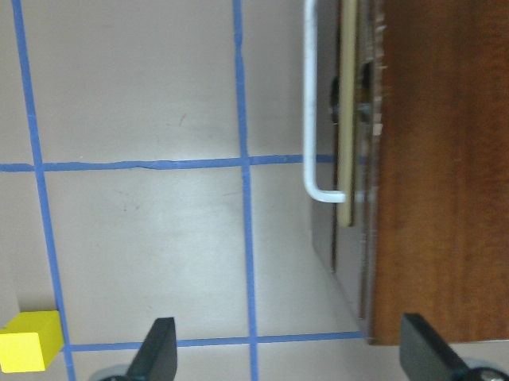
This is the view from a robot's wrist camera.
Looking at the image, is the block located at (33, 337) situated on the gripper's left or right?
Left.

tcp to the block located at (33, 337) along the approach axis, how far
24.5 cm.

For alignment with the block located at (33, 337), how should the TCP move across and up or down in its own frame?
Left: 27.1 cm, down: 13.9 cm.

